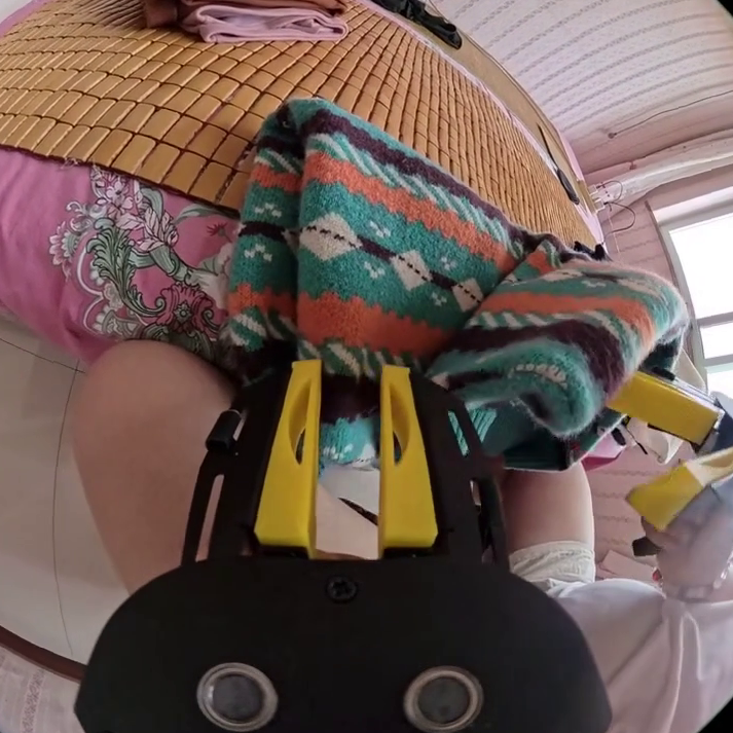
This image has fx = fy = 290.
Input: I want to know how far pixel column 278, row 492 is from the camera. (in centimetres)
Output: 6.9 cm
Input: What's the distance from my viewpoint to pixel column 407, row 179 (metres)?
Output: 0.175 m
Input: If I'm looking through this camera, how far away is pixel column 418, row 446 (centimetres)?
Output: 8.5 cm
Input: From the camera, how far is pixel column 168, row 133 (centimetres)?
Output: 13.9 cm
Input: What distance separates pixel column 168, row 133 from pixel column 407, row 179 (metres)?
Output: 0.184 m
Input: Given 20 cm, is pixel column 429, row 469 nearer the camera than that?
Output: yep
